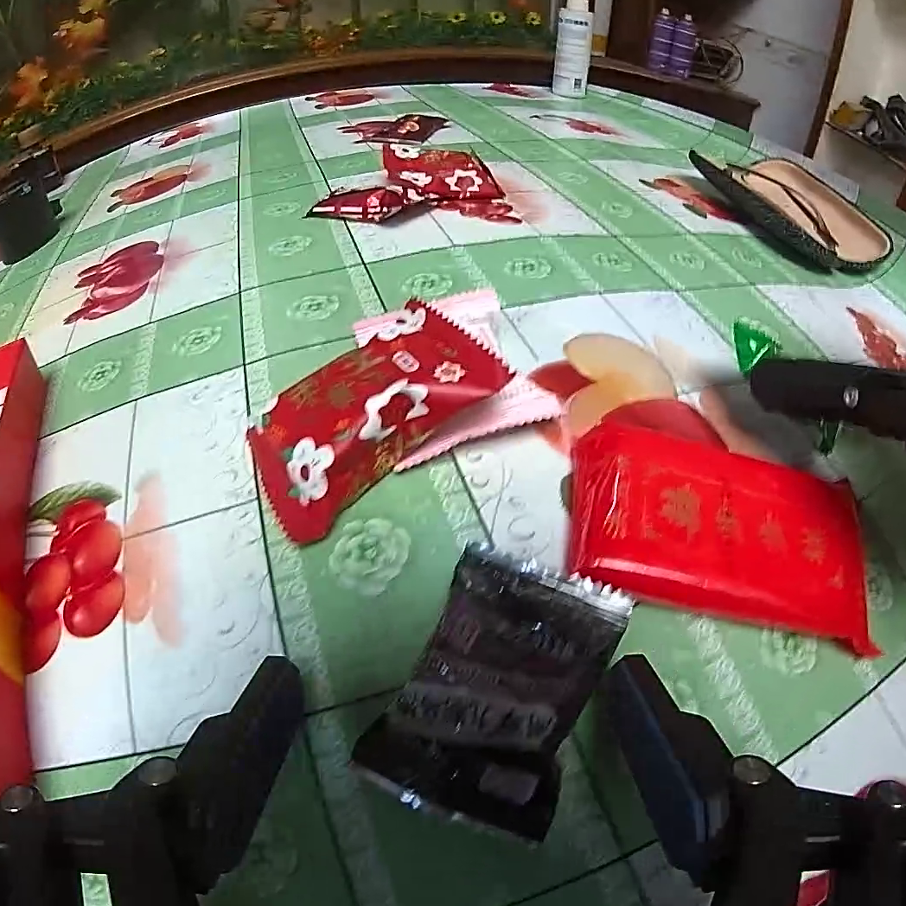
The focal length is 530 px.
Compared with the black snack packet at 515,657, the red packet at 674,520 sits to the right in the photo.
Horizontal move in the image needed to bring the red-flowered packet at 338,430 to the red packet at 674,520: right.
Vertical direction of the black snack packet at 515,657 from the red packet at 674,520 in the frame: down
The vertical direction in the picture that takes the red-flowered packet at 338,430 to the black snack packet at 515,657 is down.
